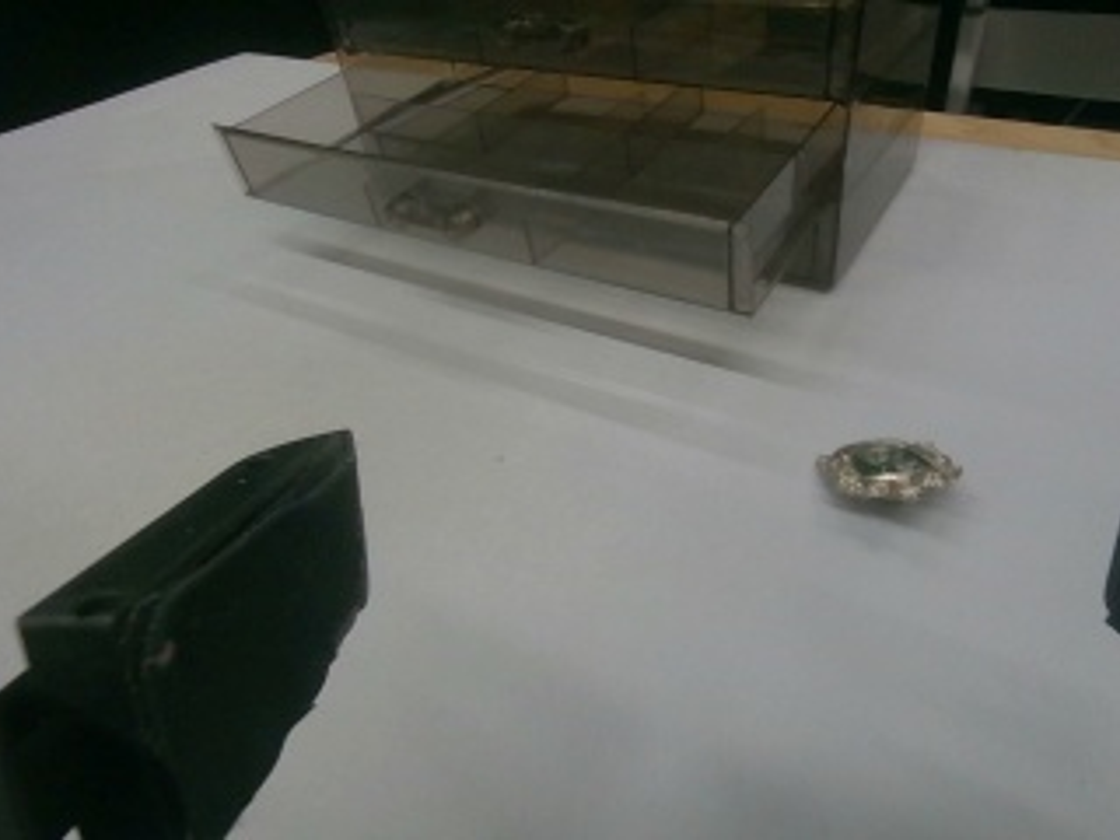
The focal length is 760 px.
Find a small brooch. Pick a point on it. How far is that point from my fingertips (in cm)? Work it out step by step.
Where the fingertips would meet: at (716, 463), depth ≈ 11.2 cm
Small brooch: at (887, 470), depth ≈ 20.3 cm
Ahead = object depth - fingertip depth = 20.3 - 11.2 = 9.1 cm
Right of the fingertips ≈ 5.3 cm
Down from the fingertips ≈ 0.7 cm
Distance = √(ahead² + right² + down²) = √(9.1² + 5.3² + 0.7²) = 10.6 cm
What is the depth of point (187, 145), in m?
0.466
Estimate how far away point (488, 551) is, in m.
0.206
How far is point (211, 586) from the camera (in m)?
0.061
